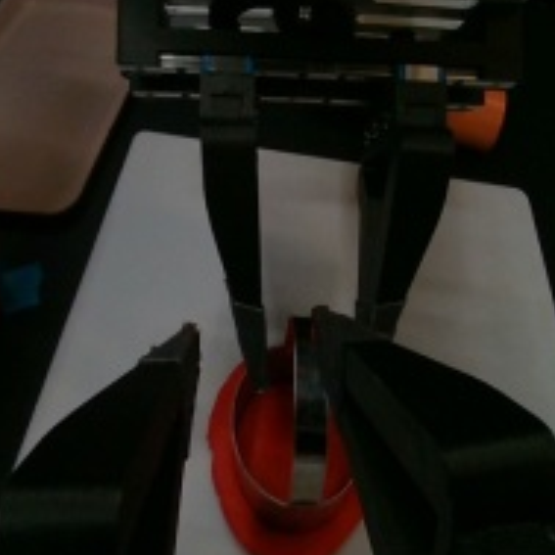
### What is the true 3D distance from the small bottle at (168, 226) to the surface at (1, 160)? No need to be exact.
This image doesn't seem to have a small bottle in it.

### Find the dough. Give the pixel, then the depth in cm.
(268, 474), 19cm

